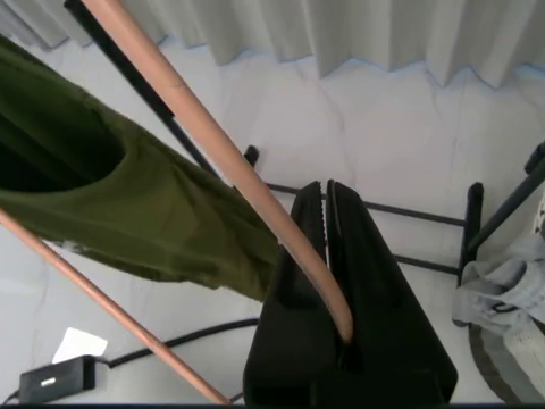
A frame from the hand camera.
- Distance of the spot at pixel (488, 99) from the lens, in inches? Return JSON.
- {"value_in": 45.0}
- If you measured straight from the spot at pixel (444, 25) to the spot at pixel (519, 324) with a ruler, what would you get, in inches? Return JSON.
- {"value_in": 34.4}
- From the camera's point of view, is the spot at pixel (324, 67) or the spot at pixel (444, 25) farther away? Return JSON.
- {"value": "spot at pixel (324, 67)"}
